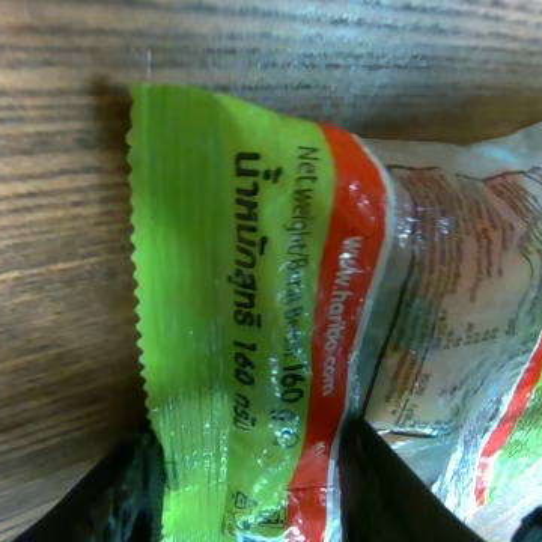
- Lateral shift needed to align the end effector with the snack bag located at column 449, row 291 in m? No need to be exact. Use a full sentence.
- The sideways correction needed to align the end effector with the snack bag is 0.04 metres to the right.
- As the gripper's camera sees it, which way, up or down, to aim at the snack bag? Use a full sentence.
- The gripper, to aim squarely at the snack bag, must move in the image up.
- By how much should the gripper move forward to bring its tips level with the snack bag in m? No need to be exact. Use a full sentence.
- Counting only the direction the gripper points, the snack bag is ahead of the jaw tips by 0.01 metres.
